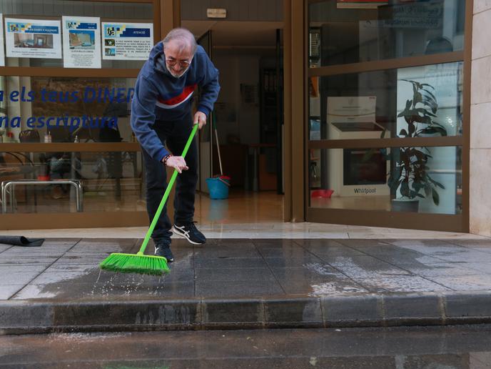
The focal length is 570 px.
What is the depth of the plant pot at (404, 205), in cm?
608.6
